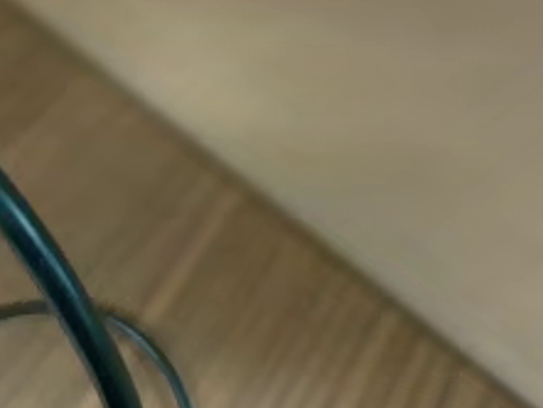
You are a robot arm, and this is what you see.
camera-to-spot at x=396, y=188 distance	9.2 inches.
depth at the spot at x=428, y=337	11.3 inches.
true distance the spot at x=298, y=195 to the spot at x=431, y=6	3.7 inches.
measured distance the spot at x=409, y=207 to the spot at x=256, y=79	2.3 inches.
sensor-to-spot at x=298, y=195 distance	10.3 inches.
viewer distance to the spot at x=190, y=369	9.7 inches.
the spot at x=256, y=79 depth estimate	8.9 inches.
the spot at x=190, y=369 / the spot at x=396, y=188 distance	3.3 inches.
